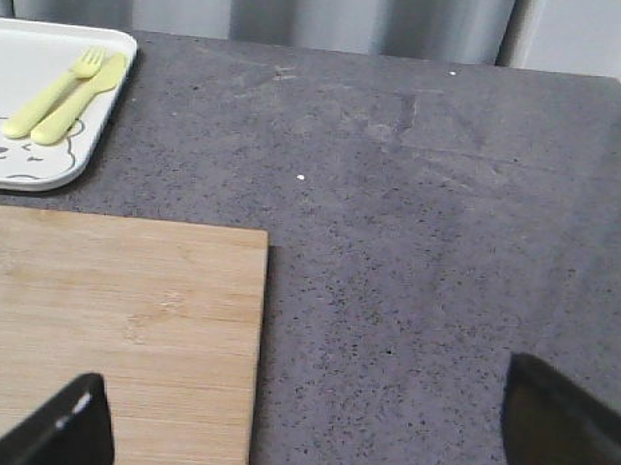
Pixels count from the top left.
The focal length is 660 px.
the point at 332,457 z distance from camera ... 336 mm
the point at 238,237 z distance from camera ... 435 mm
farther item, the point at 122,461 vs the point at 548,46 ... the point at 548,46
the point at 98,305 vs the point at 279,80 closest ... the point at 98,305
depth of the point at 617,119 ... 664 mm
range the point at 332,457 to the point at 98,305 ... 156 mm
